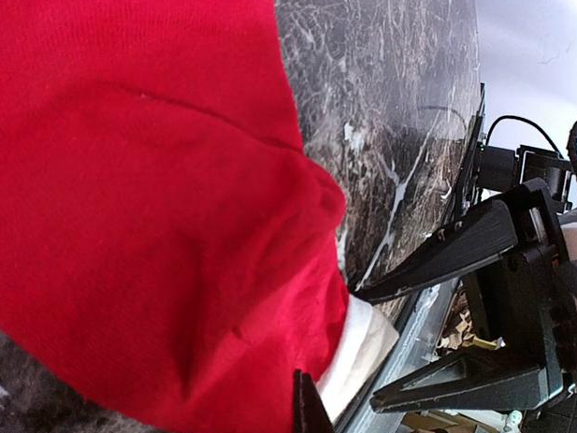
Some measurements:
Between pixel column 454, row 338 and the red fabric at column 150, row 206, the distance is 74.6 cm.
In this image, the depth of the red fabric at column 150, row 206 is roughly 5.5 cm.
Between pixel column 454, row 338 and pixel column 402, row 386, the one closer to the camera is pixel column 402, row 386.
